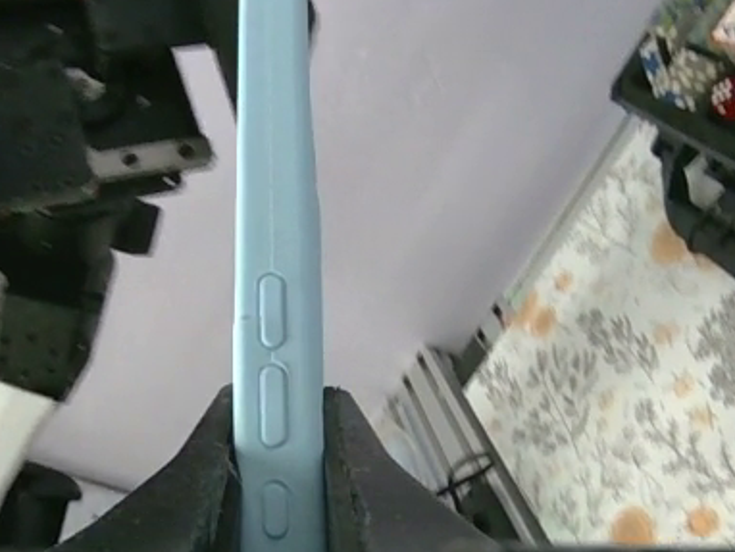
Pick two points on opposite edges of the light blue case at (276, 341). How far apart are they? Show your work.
True size ~ 1.2 cm
Edge pixels: (234, 342), (323, 341)
Apparent size = sqrt((323 - 234)**2 + (342 - 341)**2) = 89 px
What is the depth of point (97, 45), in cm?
29.2
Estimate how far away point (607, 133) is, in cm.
76.3
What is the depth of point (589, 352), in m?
0.645
